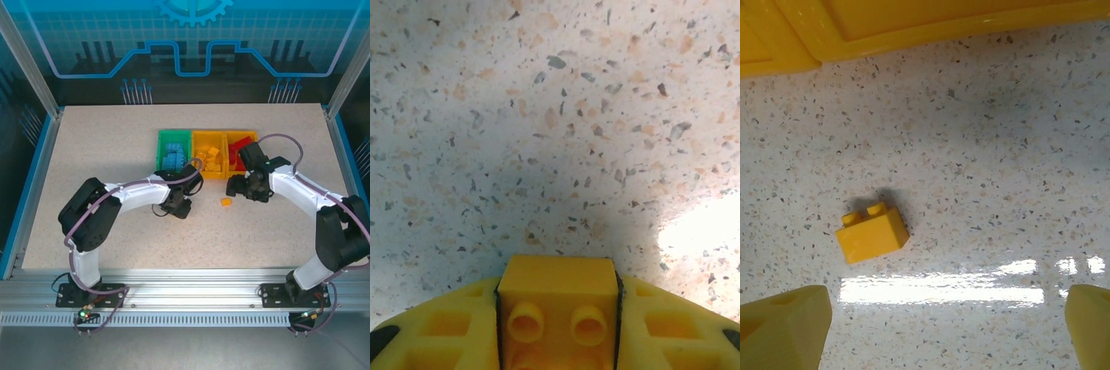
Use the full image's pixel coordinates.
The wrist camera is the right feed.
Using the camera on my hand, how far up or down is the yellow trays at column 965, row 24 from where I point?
up by 7.7 cm

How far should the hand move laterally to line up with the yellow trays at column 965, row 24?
right by 0.6 cm

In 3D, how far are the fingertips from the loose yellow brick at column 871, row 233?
7.0 cm

